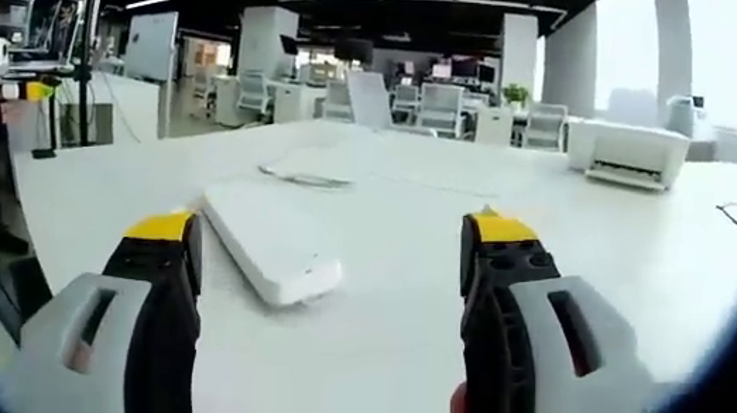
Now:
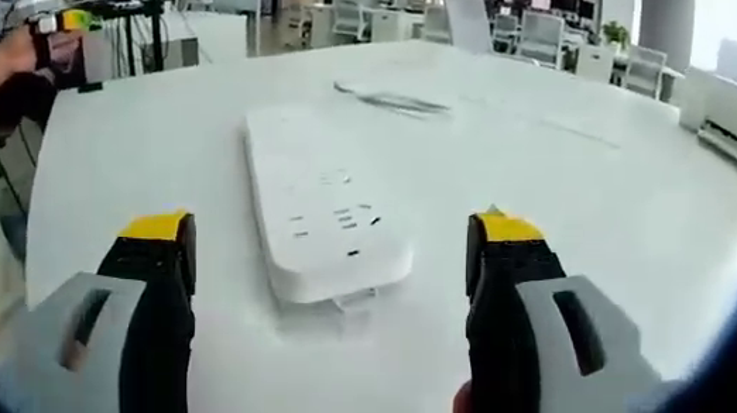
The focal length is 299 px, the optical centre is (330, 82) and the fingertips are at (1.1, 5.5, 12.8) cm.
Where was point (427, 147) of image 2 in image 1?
[340, 213]
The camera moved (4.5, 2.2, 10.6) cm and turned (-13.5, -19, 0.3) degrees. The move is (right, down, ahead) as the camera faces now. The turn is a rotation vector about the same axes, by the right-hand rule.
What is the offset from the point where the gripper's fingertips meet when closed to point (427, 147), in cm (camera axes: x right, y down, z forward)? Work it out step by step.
Match in image 1: (340, 213)
Lens distortion: too large to triangulate
Estimated depth: about 30.1 cm
Right of the camera: about 10.3 cm
Down from the camera: about 6.9 cm
From the fingertips = (right, down, depth) - fingertips = (10.3, 6.9, 30.1) - (1.1, 5.5, 12.8) = (9.2, 1.4, 17.3) cm
Is that point where the fingertips would close? no
